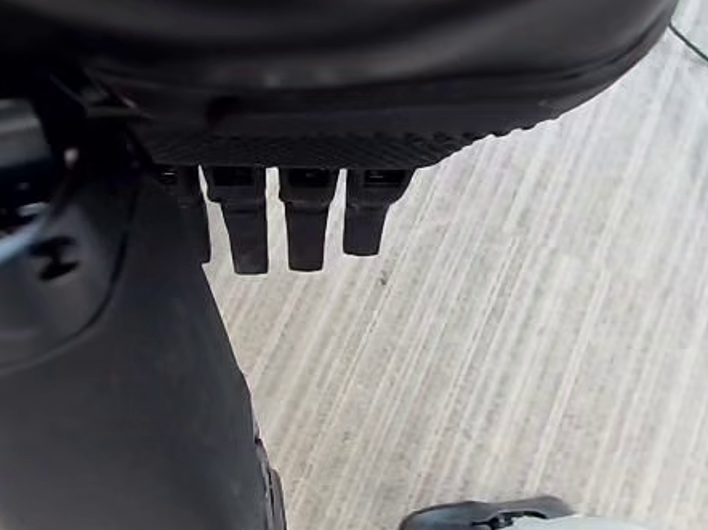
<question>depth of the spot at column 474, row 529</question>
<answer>495 millimeters</answer>
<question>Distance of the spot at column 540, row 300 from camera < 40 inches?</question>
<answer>yes</answer>
